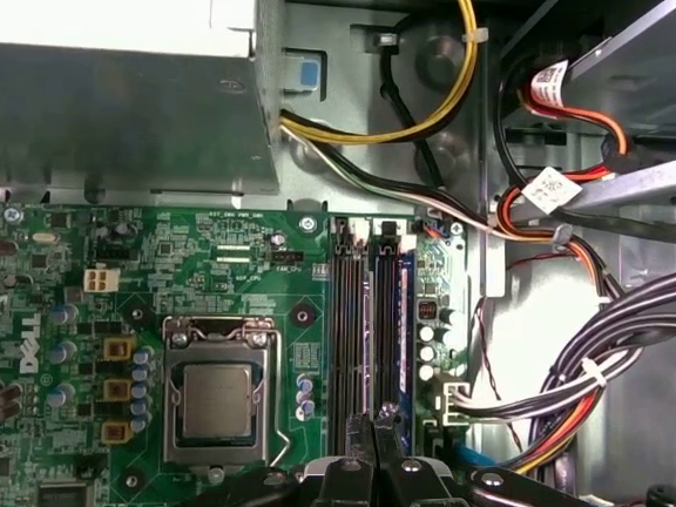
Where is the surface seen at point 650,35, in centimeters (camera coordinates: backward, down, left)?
(-14.1, -6.8, -9.7)

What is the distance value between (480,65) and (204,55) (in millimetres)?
199

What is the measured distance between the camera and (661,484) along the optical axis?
25.2 cm

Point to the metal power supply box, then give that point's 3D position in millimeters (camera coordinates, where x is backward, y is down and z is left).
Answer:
(112, 105), at (-106, -34, 52)

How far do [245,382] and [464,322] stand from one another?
0.106 metres

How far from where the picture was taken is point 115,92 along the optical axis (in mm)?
98

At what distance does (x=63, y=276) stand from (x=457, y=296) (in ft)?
0.603

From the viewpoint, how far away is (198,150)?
0.146m

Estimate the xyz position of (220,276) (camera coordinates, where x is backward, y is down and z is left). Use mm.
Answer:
(-218, 11, 55)

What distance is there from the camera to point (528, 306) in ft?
0.811

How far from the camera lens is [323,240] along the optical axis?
0.223m

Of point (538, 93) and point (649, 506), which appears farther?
point (649, 506)

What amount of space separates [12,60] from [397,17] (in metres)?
0.201

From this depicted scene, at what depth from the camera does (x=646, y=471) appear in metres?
0.252

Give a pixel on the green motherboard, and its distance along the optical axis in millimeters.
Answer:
(147,269), 215 millimeters

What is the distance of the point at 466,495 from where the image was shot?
0.096 meters

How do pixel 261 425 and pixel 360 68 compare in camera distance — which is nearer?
pixel 261 425

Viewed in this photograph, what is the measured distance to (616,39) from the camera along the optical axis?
0.495 ft

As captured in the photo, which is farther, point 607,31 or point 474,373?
point 474,373
